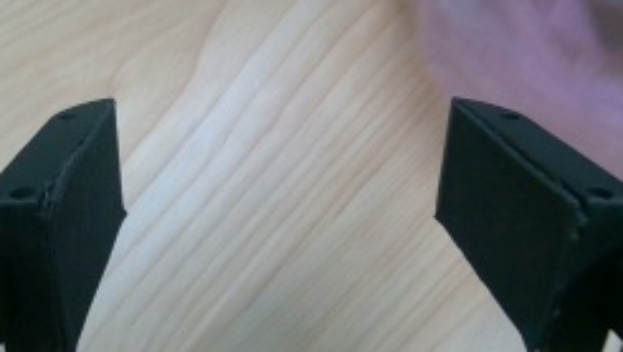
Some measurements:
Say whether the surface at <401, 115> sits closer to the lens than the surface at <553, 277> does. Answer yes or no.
No.
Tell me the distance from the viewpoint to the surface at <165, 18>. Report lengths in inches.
7.4 in.
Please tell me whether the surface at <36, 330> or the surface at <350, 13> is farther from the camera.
The surface at <350, 13>.
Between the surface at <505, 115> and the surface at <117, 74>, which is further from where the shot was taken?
The surface at <117, 74>.
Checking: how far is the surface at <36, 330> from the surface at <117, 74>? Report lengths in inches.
4.5 in.
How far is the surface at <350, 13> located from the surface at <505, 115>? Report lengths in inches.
4.3 in.
